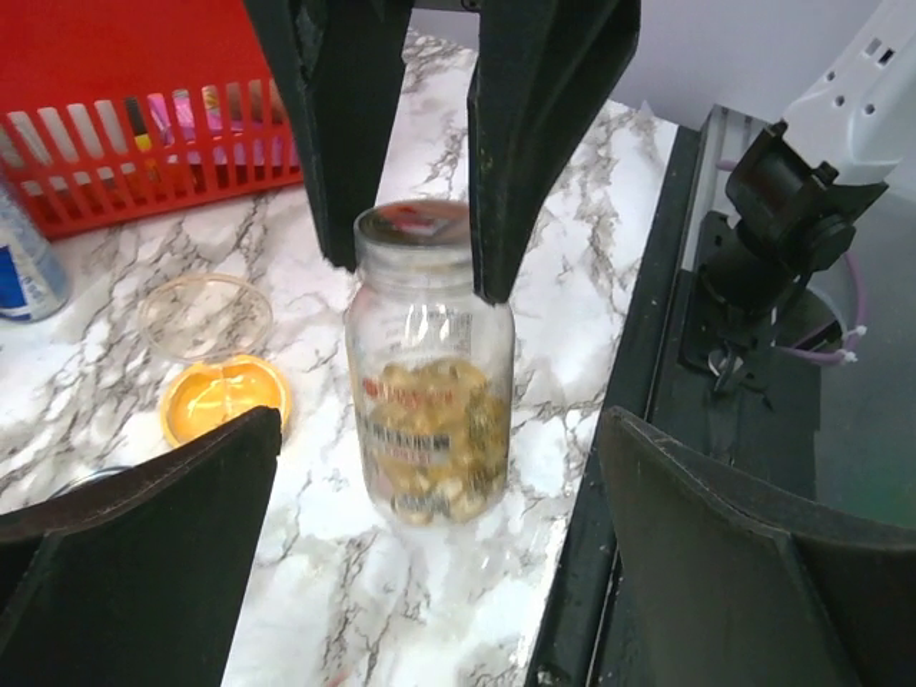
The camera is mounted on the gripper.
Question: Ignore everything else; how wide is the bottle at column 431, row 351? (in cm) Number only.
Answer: 4.6

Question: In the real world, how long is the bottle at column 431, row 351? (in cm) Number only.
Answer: 9.7

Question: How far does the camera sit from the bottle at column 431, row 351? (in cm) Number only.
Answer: 14.3

